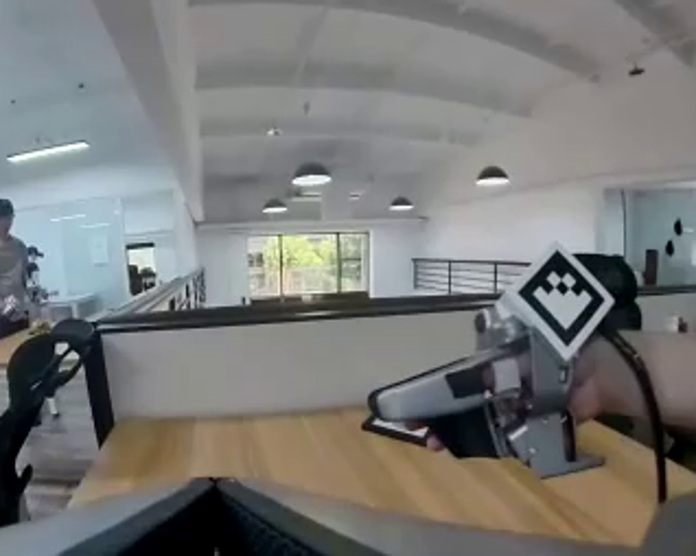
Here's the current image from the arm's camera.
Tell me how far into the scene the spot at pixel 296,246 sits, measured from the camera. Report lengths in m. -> 7.628
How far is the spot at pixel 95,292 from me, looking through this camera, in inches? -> 175.3
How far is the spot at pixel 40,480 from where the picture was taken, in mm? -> 1124
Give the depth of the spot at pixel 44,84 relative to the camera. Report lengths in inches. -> 113.5
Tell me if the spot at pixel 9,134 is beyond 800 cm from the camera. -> no
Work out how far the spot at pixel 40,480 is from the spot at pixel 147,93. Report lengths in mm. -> 2463
